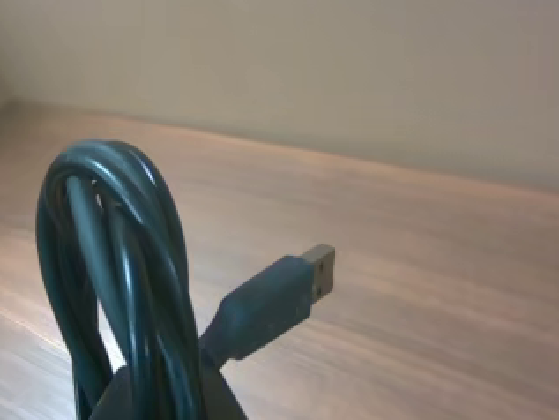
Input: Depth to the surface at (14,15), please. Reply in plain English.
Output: The camera is 850 millimetres from the surface at (14,15).
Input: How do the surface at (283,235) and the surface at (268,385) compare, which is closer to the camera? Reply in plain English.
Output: The surface at (268,385), I think.
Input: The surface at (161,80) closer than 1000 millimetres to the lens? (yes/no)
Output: Yes.
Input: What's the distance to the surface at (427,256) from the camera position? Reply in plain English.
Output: Looks like 610 millimetres.
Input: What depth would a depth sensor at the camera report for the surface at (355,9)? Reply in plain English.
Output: 607 millimetres or so.
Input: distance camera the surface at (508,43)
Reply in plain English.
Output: 567 millimetres, roughly.
